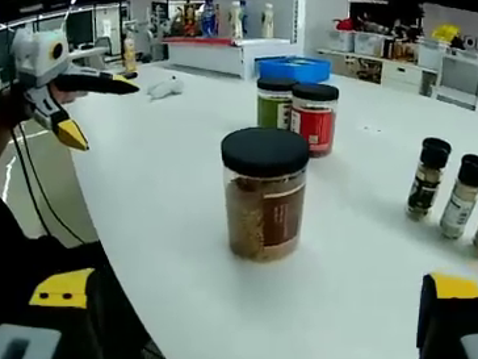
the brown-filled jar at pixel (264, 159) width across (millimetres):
74
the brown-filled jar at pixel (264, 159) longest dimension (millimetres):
141
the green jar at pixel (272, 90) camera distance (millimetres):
515
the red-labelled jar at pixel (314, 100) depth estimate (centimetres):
45.8
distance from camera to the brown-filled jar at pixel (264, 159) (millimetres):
235
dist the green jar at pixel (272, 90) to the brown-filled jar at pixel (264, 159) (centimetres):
30.3
